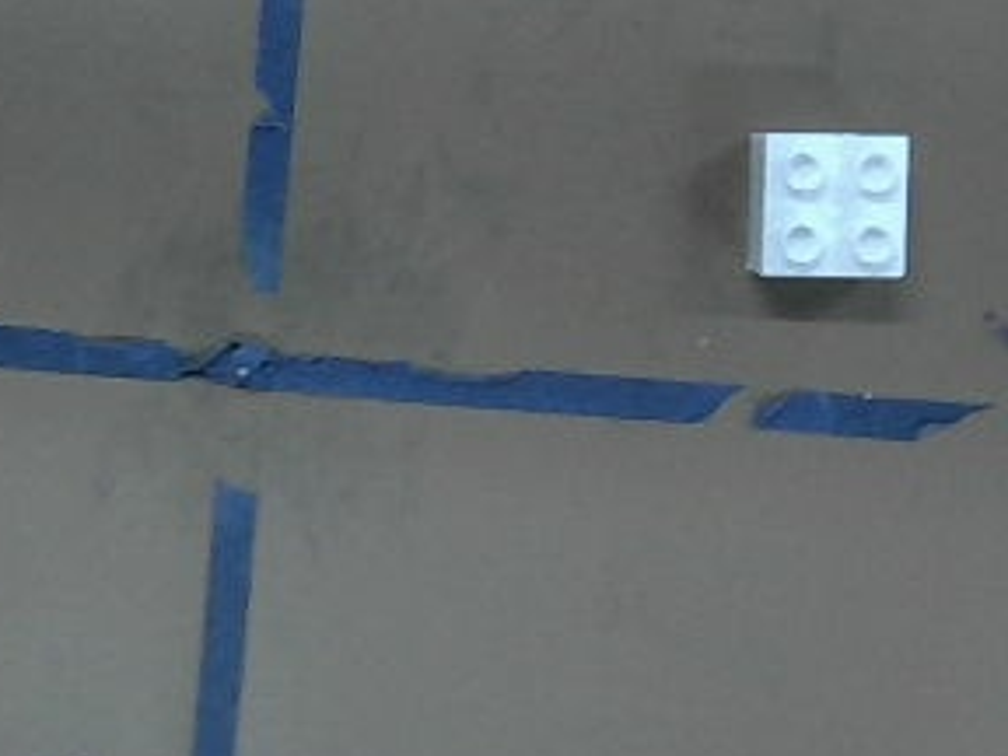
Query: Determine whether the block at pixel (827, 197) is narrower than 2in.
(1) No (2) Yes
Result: (2)
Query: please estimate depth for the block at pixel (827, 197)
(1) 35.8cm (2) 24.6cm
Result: (1)
